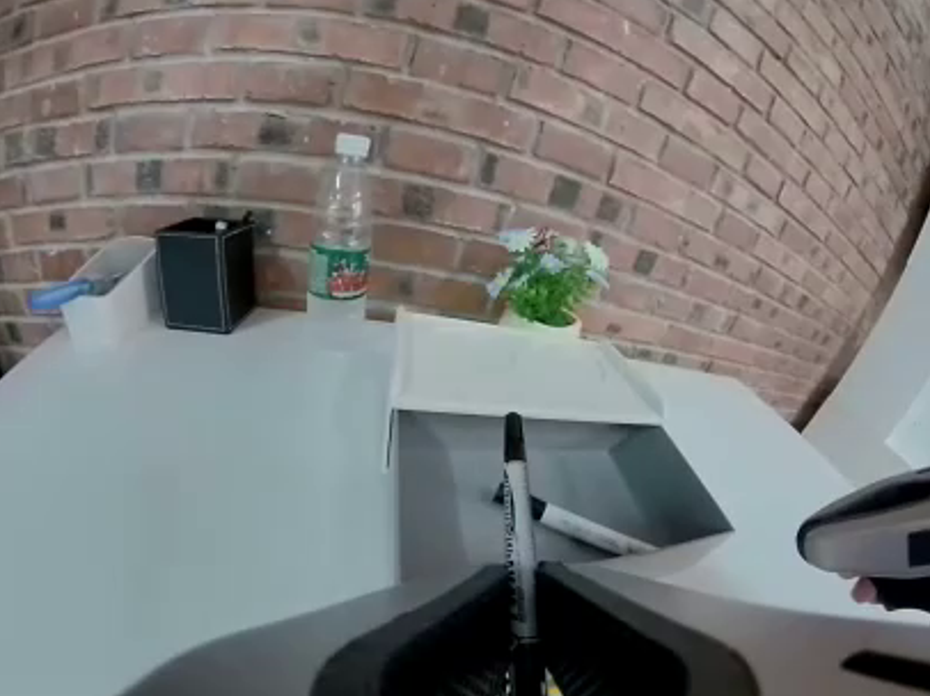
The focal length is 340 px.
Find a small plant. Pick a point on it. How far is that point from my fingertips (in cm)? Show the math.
Where the fingertips would meet: at (538, 547), depth ≈ 11.0 cm
Small plant: at (557, 273), depth ≈ 39.1 cm
Ahead = object depth − fingertip depth = 39.1 − 11.0 = 28.1 cm
Right of the fingertips ≈ 4.2 cm
Down from the fingertips ≈ -18.8 cm
Total distance = √(ahead² + right² + down²) = √(28.1² + 4.2² + (-18.8)²) = 34.1 cm
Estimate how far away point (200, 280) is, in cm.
29.3
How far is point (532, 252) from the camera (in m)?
0.38
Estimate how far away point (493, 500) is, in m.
0.26
